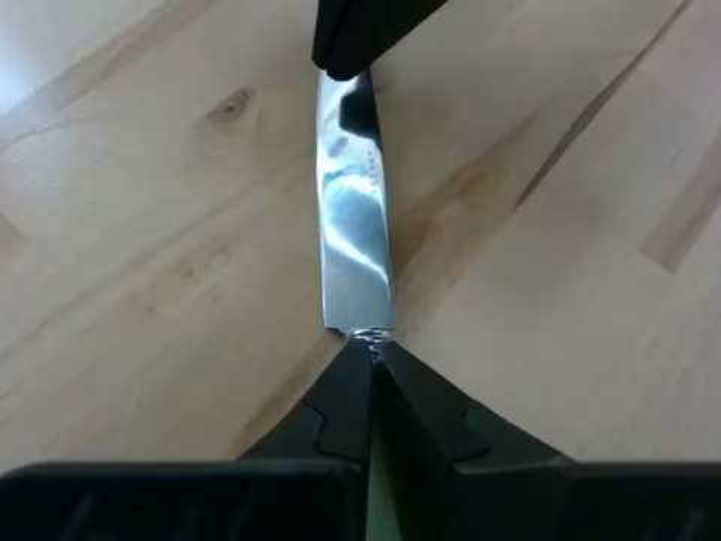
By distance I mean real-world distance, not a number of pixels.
1. How far does pixel (x=682, y=447) sit from pixel (x=42, y=447)?
Around 15 centimetres
2. How far does pixel (x=93, y=305) sit from pixel (x=66, y=380)?
Around 2 centimetres
3. How far does pixel (x=54, y=176) sit from pixel (x=343, y=305)?
Around 9 centimetres
